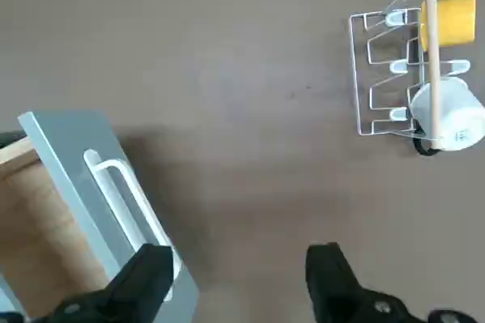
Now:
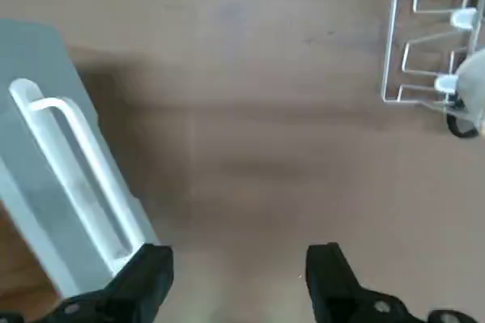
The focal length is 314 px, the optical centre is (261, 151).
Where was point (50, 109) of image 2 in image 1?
[107, 169]
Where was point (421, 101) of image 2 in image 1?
[391, 131]
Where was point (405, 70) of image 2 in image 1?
[373, 108]
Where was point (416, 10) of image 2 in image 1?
[372, 62]
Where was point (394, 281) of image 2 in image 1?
[405, 296]
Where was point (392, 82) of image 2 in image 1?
[365, 119]
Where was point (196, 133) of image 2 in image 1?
[210, 183]
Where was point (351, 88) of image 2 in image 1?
[332, 128]
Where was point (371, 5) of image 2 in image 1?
[335, 63]
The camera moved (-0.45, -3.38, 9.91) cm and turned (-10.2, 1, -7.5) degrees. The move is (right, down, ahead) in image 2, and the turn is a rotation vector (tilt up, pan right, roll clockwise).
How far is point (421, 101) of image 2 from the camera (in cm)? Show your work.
Match in image 1: (391, 131)
Lens distortion: small
With the camera's turn undone = (391, 131) rotated by (10.2, -1, 7.5) degrees = (393, 91)
Shift in x = 393 - 421 = -28 px
Pixels from centre = 393 - 261 = 132 px
Depth = (focal length * move right - pixels from centre * move ahead) / shift = (314 * (-0.45) - 132 * 9.91) / (-28) = (-141.3 - 1308.12) / (-28) = -1449.42 / (-28) = 51.8 cm
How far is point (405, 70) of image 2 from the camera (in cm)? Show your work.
Match in image 1: (373, 108)
Lens distortion: small
With the camera's turn undone = (373, 108) rotated by (10.2, -1, 7.5) degrees = (379, 65)
Shift in x = 379 - 405 = -26 px
Pixels from centre = 379 - 261 = 118 px
Depth = (focal length * move right - pixels from centre * move ahead) / shift = (314 * (-0.45) - 118 * 9.91) / (-26) = (-141.3 - 1169.38) / (-26) = -1310.68 / (-26) = 50.4 cm
